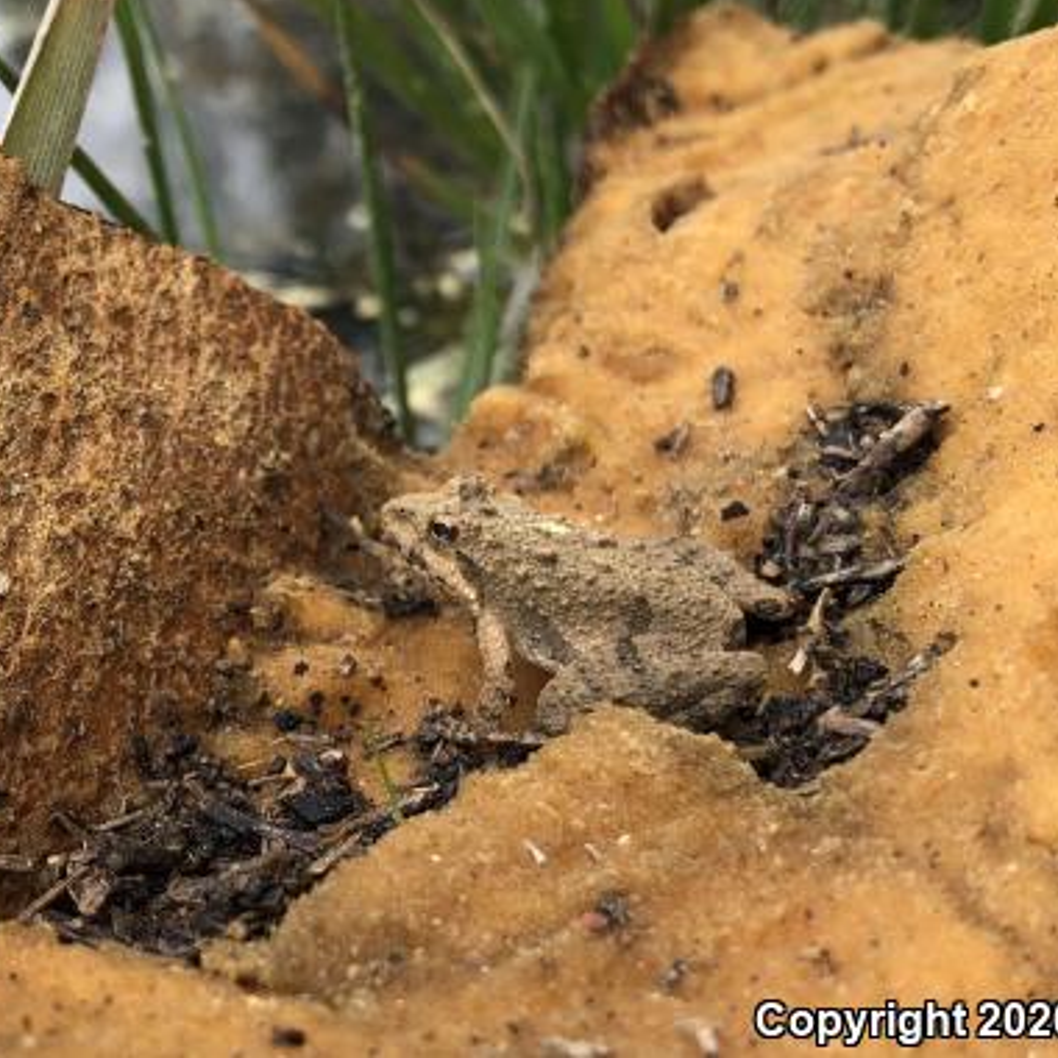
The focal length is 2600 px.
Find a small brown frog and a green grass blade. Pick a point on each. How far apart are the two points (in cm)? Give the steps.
Small brown frog: pixel (588, 608), depth ≈ 16.3 cm
Green grass blade: pixel (377, 224), depth ≈ 22.9 cm
Offset across the image ≈ 3.0 cm
Depth offset = 22.9 - 16.3 = 6.6 cm
Distance = sqrt(offset across the image^2 + depth offset^2) = sqrt(3.0^2 + 6.6^2) = 7.2 cm
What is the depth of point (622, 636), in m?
0.160
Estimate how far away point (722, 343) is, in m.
0.190
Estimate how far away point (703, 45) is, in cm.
24.7
